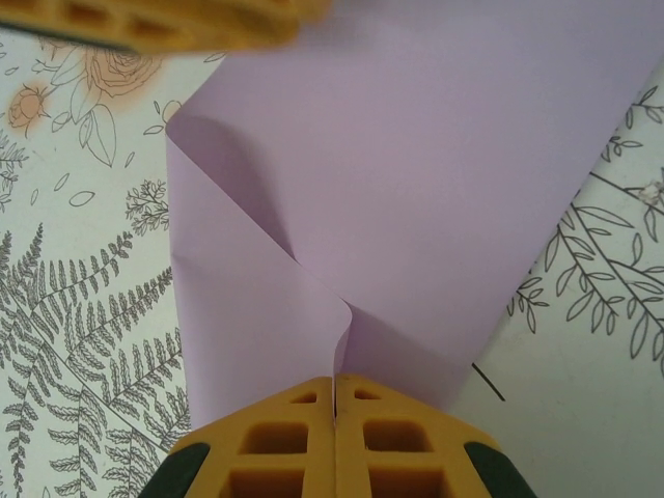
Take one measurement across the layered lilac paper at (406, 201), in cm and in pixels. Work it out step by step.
True size ≈ 10.6 cm
Endpoints: (171, 221), (577, 188)
Size in the image = √((577 - 171)² + (221 - 188)²) = 407 px
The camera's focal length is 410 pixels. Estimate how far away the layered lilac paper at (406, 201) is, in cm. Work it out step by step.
Depth = focal length × true size / size in the image = 410 × 10.6 / 407 = 10.7 cm
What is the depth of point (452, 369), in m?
0.09
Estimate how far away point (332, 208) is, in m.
0.10
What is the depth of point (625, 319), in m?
0.08
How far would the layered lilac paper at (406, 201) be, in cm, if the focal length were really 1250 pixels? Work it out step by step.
Depth = focal length × true size / size in the image = 1250 × 10.6 / 407 = 32.6 cm
